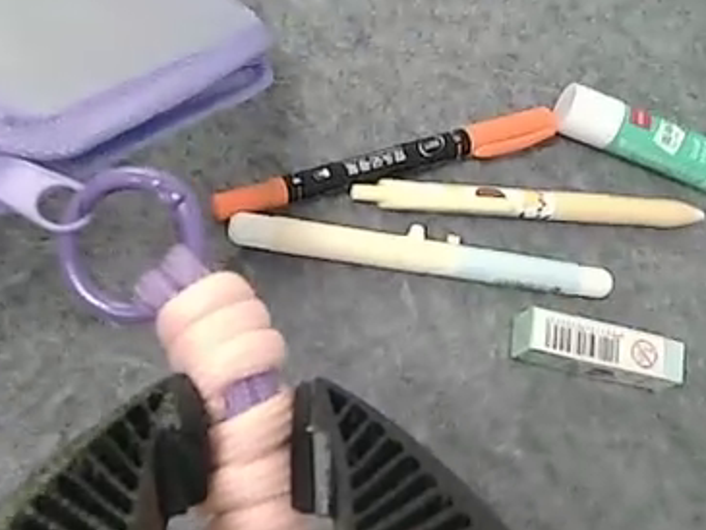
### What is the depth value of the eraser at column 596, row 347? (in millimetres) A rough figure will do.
Somewhere near 305 millimetres.

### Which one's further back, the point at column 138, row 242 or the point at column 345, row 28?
That would be the point at column 345, row 28.

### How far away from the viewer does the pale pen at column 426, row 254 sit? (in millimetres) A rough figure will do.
306 millimetres.

